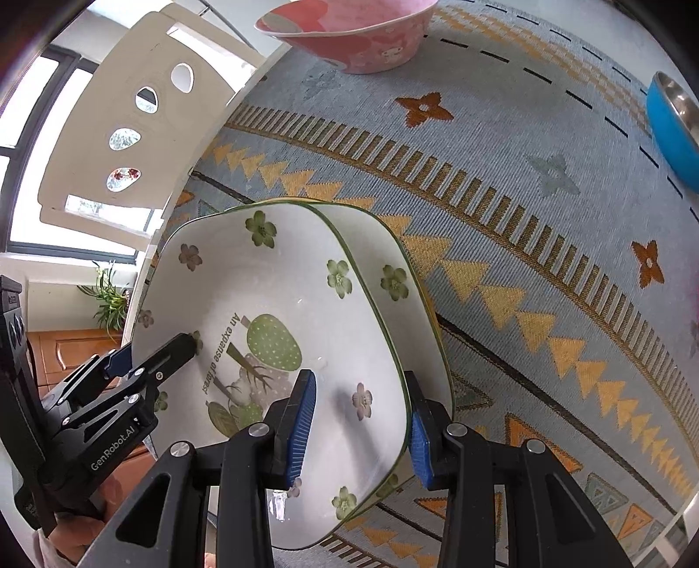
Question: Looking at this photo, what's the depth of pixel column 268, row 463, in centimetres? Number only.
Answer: 6

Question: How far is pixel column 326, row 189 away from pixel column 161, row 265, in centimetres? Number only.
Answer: 11

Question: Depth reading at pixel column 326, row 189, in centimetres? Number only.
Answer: 17

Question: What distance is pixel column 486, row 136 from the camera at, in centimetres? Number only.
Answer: 13

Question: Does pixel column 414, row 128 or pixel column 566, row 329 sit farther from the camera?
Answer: pixel column 414, row 128

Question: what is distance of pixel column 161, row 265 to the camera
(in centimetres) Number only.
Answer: 12

